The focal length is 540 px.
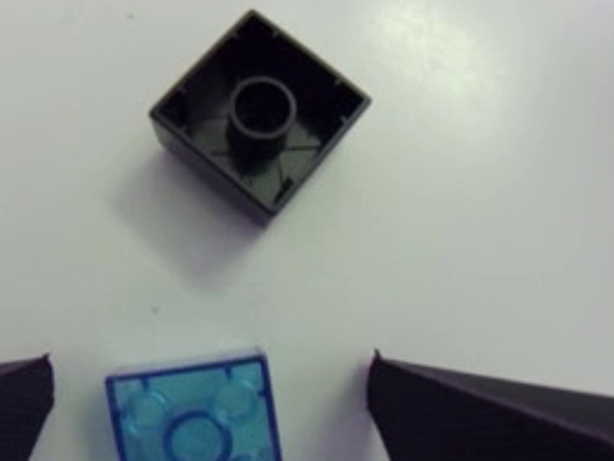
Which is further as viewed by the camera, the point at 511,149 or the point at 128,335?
the point at 511,149

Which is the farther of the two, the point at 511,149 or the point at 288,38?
the point at 511,149

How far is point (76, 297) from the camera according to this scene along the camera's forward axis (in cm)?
11.0

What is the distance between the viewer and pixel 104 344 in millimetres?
110

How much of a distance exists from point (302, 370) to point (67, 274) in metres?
0.057

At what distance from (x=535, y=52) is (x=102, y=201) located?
0.124m

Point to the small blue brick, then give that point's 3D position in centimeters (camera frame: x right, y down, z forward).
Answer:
(194,438), at (-2.0, 3.9, 9.3)

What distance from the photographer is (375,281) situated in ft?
0.400

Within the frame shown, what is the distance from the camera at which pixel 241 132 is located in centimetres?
10.0

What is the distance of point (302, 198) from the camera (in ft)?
0.399

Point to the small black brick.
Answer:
[262,114]

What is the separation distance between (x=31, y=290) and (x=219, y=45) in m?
0.068

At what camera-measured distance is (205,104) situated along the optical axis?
10.8 cm

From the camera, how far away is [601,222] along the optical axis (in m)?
0.135

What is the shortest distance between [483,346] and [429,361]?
0.015 m

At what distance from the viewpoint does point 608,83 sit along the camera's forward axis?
14.3 centimetres

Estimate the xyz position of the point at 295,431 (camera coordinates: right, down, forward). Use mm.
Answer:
(-1, 45, 114)

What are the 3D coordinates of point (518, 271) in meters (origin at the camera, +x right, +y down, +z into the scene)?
(0.054, 0.010, 0.128)
